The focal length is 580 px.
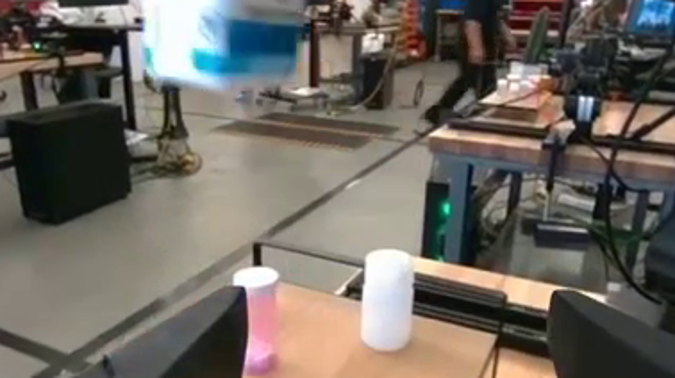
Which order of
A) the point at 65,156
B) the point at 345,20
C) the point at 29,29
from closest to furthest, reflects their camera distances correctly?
the point at 65,156 → the point at 29,29 → the point at 345,20

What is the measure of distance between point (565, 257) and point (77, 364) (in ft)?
6.889

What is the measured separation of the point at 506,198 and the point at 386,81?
10.269 ft

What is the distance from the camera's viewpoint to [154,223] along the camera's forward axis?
10.684 ft

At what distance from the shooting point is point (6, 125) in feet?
10.259

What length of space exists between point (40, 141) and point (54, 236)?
50.0cm

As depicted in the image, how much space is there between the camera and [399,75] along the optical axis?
5.965m

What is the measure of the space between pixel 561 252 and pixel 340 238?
110.6 centimetres

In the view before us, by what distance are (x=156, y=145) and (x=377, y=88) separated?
2.269 m

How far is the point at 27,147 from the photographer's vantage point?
3.121 m

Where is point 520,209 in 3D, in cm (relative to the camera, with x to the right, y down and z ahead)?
(91.3, 10.4, 284.5)

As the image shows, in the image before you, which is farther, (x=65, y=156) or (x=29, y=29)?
(x=29, y=29)

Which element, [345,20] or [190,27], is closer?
[190,27]

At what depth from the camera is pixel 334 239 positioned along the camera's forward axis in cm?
303.8

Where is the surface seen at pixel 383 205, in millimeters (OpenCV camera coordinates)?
(283, 107, 3543)

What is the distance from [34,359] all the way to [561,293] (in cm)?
229.5

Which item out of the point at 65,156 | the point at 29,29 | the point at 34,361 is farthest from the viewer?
the point at 29,29

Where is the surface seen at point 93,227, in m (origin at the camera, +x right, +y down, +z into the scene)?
(-1.334, 0.214, 3.207)

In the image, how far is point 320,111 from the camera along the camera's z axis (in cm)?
609.9

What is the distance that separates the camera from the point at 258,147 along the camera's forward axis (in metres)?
4.873

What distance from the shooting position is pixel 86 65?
3.629 m

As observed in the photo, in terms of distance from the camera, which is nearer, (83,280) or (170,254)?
(83,280)

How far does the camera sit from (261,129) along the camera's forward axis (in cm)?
549.7
